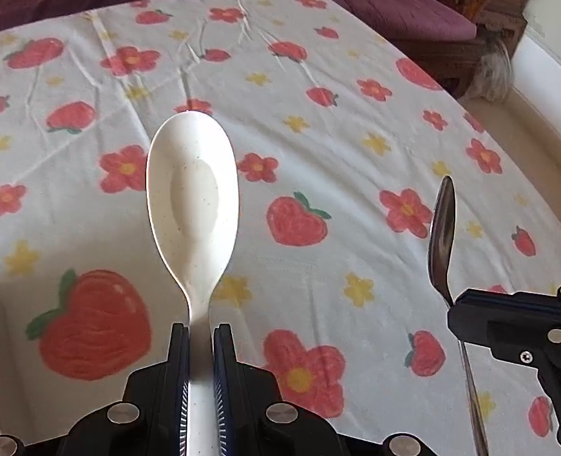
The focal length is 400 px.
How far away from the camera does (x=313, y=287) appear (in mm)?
282

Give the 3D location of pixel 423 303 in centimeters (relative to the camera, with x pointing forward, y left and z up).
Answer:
(29.3, -11.4, -5.7)

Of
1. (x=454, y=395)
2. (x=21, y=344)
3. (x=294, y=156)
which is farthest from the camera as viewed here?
(x=294, y=156)

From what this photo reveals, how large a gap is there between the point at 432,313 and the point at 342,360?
88 millimetres

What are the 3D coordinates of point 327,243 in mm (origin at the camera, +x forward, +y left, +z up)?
(307, -37, -12)

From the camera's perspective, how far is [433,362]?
26.6cm

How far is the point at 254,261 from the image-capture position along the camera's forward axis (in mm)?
285

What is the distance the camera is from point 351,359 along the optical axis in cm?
25.6

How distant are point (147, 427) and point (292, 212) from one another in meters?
0.253

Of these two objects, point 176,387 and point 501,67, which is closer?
point 176,387

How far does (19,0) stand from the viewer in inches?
27.96

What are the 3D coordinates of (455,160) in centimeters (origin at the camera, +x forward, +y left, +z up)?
(40.8, -19.7, 7.4)

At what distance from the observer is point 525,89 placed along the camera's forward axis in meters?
1.495

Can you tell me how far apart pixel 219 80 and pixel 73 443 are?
403mm

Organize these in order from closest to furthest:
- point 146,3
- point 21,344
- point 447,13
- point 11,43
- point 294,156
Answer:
point 21,344, point 294,156, point 11,43, point 146,3, point 447,13

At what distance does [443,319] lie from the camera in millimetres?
288

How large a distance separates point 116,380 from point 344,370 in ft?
0.483

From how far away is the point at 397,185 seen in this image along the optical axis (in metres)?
0.362

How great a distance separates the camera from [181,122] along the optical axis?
13.6 cm

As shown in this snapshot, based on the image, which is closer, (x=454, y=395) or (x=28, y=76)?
(x=454, y=395)

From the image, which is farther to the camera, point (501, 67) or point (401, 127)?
point (501, 67)

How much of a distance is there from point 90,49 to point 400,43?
755mm

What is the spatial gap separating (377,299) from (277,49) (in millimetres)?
337
